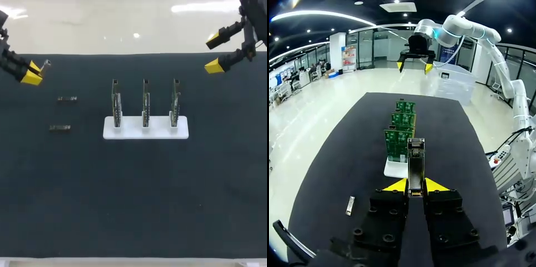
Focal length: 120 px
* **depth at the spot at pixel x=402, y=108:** 38 centimetres.
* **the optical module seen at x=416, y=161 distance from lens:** 12 centimetres.
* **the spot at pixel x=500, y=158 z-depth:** 53 centimetres.
